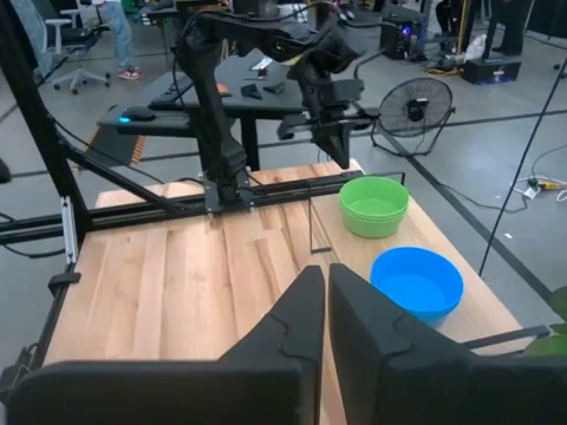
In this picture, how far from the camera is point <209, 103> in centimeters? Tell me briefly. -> Roughly 85 centimetres from the viewpoint.
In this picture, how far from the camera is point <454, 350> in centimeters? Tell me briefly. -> Roughly 6 centimetres from the viewpoint.
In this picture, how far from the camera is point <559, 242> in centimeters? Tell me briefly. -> Roughly 206 centimetres from the viewpoint.
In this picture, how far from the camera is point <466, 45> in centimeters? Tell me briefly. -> Roughly 436 centimetres from the viewpoint.
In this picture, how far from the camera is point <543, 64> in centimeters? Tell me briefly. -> Roughly 455 centimetres from the viewpoint.
